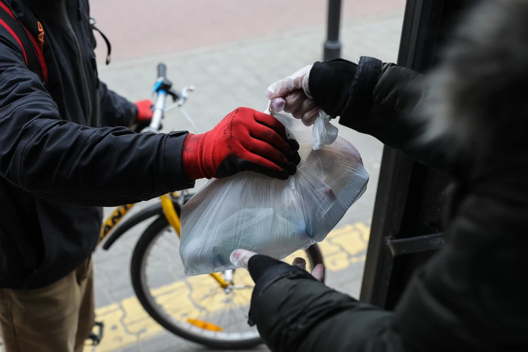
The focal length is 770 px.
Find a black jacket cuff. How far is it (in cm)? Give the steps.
Position in the image: (345, 85)
Edge pixels: (311, 93), (379, 76)
Span in pixels = sqrt((379 - 311)**2 + (93 - 76)**2) = 70 px
True span ~ 11.8 cm
Depth = focal length * true span / span in pixels = 770 * 11.8 / 70 = 129.8 cm
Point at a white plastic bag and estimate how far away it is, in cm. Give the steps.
Position in the image: (274, 203)
Edge pixels: (181, 256), (360, 156)
Span in pixels = sqrt((360 - 181)**2 + (256 - 156)**2) = 205 px
True span ~ 34.1 cm
Depth = focal length * true span / span in pixels = 770 * 34.1 / 205 = 128.1 cm
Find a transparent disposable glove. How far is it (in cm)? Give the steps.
Position in the image: (294, 96)
Edge pixels: (281, 79), (313, 122)
Span in pixels = sqrt((313 - 281)**2 + (122 - 79)**2) = 54 px
True span ~ 9.1 cm
Depth = focal length * true span / span in pixels = 770 * 9.1 / 54 = 129.8 cm
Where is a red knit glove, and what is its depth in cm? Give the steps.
Position in the image: (242, 147)
Edge pixels: (182, 153), (298, 143)
Span in pixels = sqrt((298 - 182)**2 + (153 - 143)**2) = 116 px
True span ~ 18.1 cm
Depth = focal length * true span / span in pixels = 770 * 18.1 / 116 = 120.1 cm
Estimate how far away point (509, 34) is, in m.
0.84
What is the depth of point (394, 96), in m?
1.27
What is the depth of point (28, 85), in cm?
120.7
